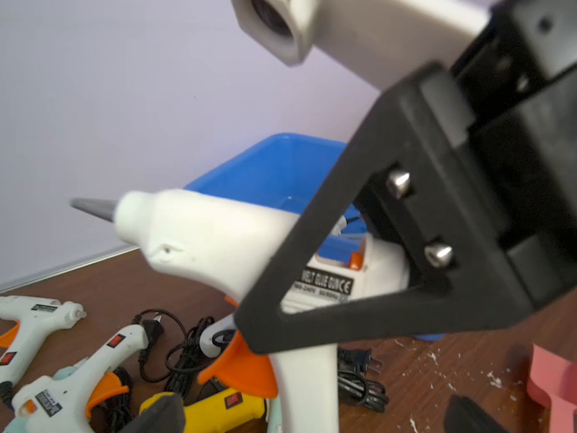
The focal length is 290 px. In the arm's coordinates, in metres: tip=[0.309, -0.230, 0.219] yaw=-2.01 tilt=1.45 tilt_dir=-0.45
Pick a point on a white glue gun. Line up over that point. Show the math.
White glue gun: pixel (41, 316)
Going straight down, the gripper lands at: (309, 400)
Gap right in the image ≈ -0.312 m
Gap up in the image ≈ 0.184 m
Image right, in the arm's axes = (cos(yaw), sin(yaw)) = (cos(-2.01), sin(-2.01)) = (-0.425, -0.905)
Image up, in the arm's axes = (-sin(yaw), cos(yaw)) = (0.905, -0.425)
Move = gap right × image right + gap up × image up = -0.312 × (-0.425, -0.905) + 0.184 × (0.905, -0.425) = (0.299, 0.204) m
New position = tip + move = (0.309, -0.230) + (0.299, 0.204) = (0.608, -0.026) m
Distance to move = √(0.299² + 0.204²) = 0.362 m
Lined up before moving (within 0.02 m)? 0.362 ≥ 0.02, so no
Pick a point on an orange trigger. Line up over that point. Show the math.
Orange trigger: pixel (108, 389)
Going straight down, the gripper lands at: (309, 400)
Gap right in the image ≈ -0.178 m
Gap up in the image ≈ 0.094 m
Image right, in the arm's axes = (cos(yaw), sin(yaw)) = (cos(-2.01), sin(-2.01)) = (-0.425, -0.905)
Image up, in the arm's axes = (-sin(yaw), cos(yaw)) = (0.905, -0.425)
Move = gap right × image right + gap up × image up = -0.178 × (-0.425, -0.905) + 0.094 × (0.905, -0.425) = (0.161, 0.121) m
New position = tip + move = (0.309, -0.230) + (0.161, 0.121) = (0.470, -0.109) m
Distance to move = √(0.161² + 0.121²) = 0.201 m
Lined up before moving (within 0.02 m)? 0.201 ≥ 0.02, so no
